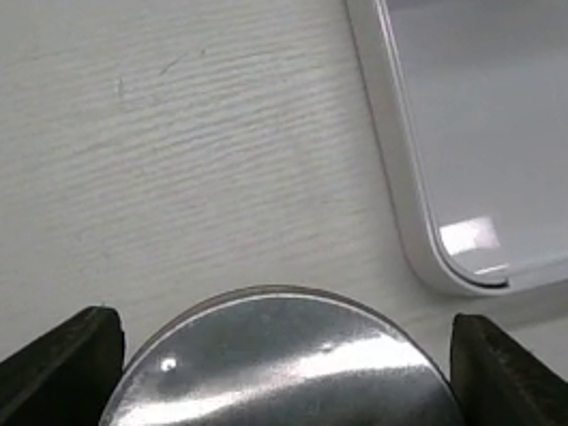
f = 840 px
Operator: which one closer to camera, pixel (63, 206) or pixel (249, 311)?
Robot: Pixel (249, 311)
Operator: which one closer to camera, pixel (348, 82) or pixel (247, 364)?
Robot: Pixel (247, 364)
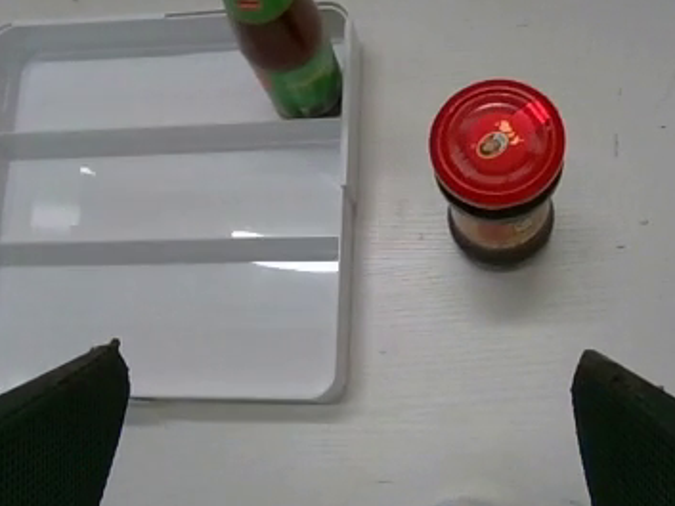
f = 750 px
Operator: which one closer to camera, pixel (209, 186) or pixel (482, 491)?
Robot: Pixel (482, 491)
